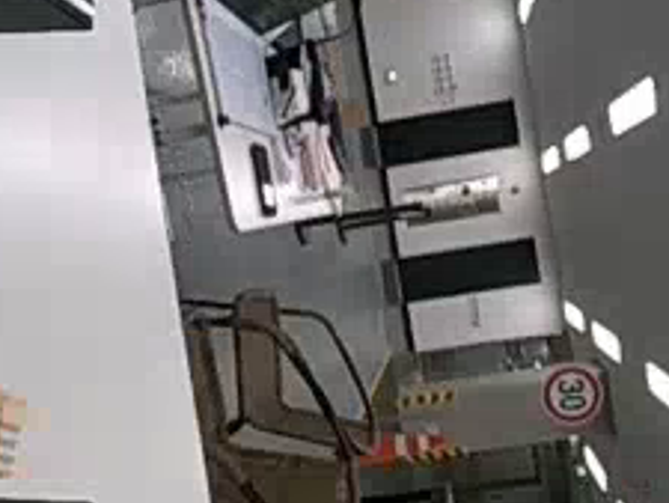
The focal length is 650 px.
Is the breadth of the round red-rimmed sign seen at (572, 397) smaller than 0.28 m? No.
